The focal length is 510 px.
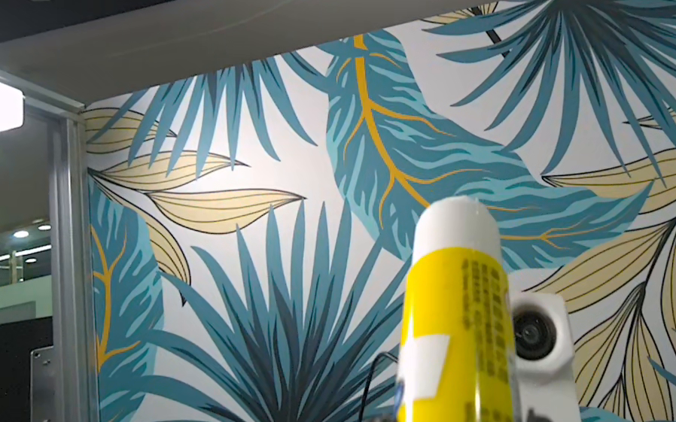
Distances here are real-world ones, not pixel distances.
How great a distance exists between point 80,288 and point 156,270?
94 millimetres

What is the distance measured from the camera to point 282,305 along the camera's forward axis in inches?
27.29

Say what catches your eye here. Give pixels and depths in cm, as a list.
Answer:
- stick [455,374]: 8.8 cm

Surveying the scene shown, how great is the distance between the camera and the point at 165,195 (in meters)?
0.75

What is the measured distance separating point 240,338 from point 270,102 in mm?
288

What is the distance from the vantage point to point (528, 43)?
628mm

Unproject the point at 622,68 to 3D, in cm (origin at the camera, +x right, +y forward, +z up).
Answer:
(37.5, 59.6, 17.6)

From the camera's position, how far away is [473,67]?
2.112ft

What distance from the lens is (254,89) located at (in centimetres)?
73.2

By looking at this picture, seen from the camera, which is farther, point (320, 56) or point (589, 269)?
point (320, 56)

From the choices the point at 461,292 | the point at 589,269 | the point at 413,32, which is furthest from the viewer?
the point at 413,32

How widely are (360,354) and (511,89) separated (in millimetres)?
369

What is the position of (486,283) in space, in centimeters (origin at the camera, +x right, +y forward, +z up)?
(3.2, 10.5, -1.4)

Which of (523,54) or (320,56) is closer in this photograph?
(523,54)

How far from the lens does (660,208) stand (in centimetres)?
57.3

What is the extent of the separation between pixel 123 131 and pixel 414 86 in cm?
40.8

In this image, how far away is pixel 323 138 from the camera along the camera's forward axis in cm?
69.6

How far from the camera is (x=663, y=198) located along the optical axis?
57.3 cm
